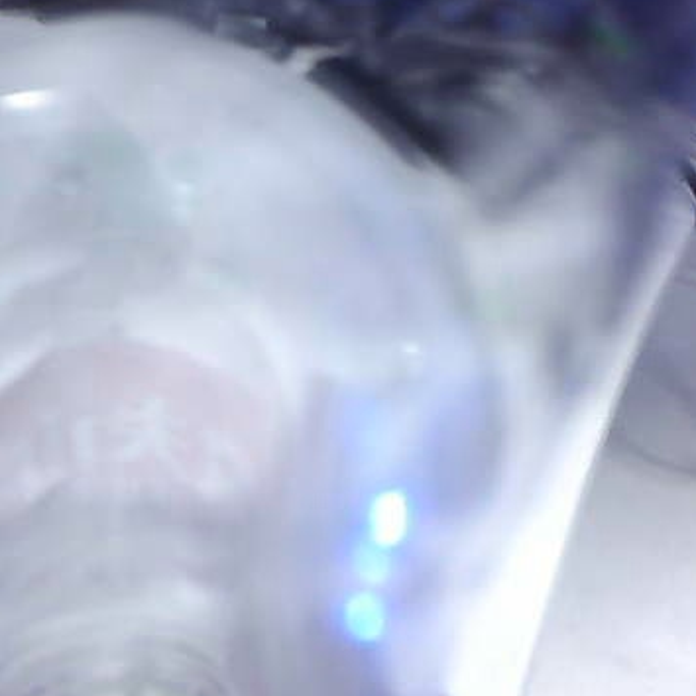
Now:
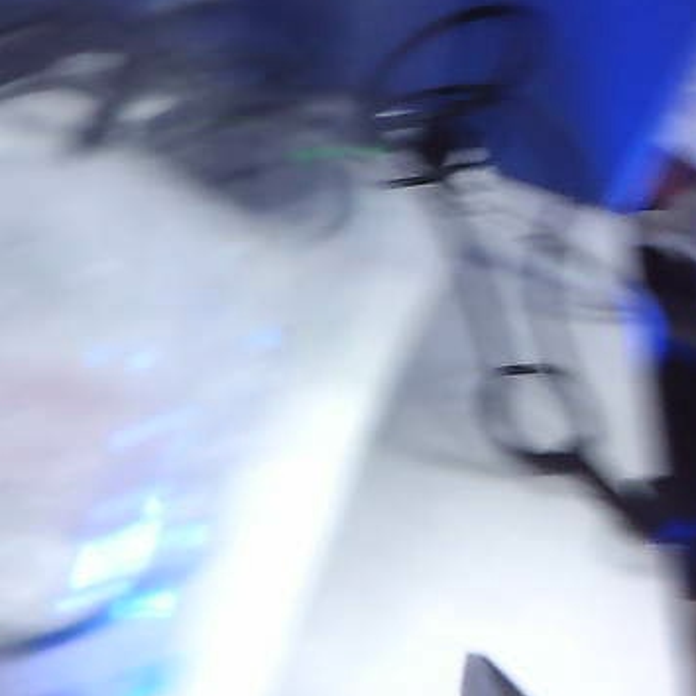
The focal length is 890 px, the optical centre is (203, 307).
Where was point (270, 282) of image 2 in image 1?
[467, 255]
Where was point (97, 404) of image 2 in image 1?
[256, 396]
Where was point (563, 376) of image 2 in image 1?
out of view
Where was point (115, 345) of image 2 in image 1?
[278, 328]
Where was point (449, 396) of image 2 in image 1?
out of view
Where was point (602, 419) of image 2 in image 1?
out of view
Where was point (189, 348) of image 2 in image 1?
[368, 333]
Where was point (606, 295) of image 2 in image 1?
out of view
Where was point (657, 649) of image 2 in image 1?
out of view
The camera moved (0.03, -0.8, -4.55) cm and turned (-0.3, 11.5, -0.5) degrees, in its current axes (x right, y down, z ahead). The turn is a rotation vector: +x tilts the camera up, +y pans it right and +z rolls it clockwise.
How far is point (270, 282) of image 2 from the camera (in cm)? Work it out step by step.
In image 1: (467, 255)
Lens distortion: small
Without the rotation = (467, 255) rotated by (0.3, -11.5, 0.5) degrees = (282, 254)
Shift in y = 254 - 282 = -28 px
Pixels from centre = 254 - 307 = -53 px
Depth = (focal length * move down - pixels from centre * move ahead) / shift = (890 * (-0.8) - (-53) * (-4.55)) / (-28) = (-712 - 241.15) / (-28) = -953.15 / (-28) = 34.0 cm
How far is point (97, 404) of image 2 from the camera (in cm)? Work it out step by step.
In image 1: (256, 396)
Lens distortion: small
Without the rotation = (256, 396) rotated by (0.3, -11.5, 0.5) degrees = (76, 392)
Shift in x = 76 - 97 = -21 px
Pixels from centre = 76 - 203 = -127 px
Depth = (focal length * move right - pixels from centre * move ahead) / shift = (890 * 0.03 - (-127) * (-4.55)) / (-21) = (26.7 - 577.85) / (-21) = -551.15 / (-21) = 26.2 cm
